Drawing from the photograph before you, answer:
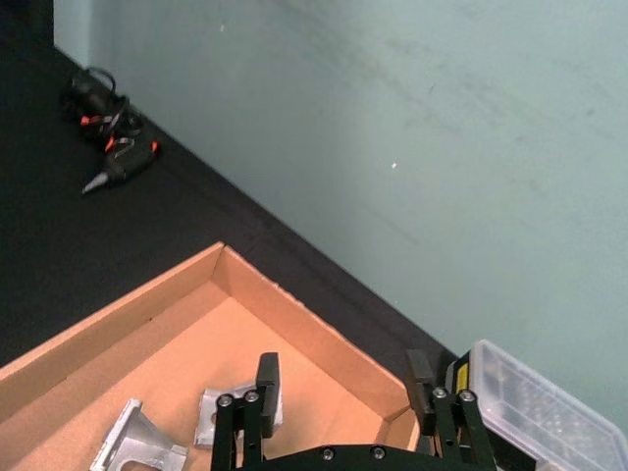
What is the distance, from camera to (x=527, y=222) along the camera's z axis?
1.890ft

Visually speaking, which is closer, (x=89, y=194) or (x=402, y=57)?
(x=89, y=194)

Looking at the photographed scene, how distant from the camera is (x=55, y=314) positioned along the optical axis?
0.248 m

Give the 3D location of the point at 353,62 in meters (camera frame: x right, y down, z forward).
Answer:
(0.065, -0.279, 0.616)

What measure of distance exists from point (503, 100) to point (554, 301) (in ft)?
1.042

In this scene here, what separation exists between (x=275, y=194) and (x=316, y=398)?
54.0 centimetres

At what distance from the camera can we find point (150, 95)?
0.848 m

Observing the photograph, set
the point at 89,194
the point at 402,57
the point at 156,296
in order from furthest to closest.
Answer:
the point at 402,57 > the point at 89,194 > the point at 156,296

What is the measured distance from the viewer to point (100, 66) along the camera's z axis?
2.922 feet

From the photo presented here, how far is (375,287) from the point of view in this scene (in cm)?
74.6

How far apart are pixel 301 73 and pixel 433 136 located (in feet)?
0.822

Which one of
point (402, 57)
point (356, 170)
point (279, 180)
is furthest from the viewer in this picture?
point (279, 180)

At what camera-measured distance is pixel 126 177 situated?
366 millimetres

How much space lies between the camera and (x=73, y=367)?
22.1cm

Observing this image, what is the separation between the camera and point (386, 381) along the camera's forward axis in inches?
11.39

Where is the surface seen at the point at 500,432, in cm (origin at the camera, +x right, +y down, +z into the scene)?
(14.1, 14.8, 28.8)

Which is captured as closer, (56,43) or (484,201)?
(484,201)

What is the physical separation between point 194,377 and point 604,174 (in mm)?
562

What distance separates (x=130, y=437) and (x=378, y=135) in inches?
21.66

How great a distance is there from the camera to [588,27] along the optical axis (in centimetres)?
47.0

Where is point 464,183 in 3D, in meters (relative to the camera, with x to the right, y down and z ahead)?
(0.235, -0.083, 0.599)

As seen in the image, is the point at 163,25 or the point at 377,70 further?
the point at 163,25

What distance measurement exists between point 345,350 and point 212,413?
0.347 ft
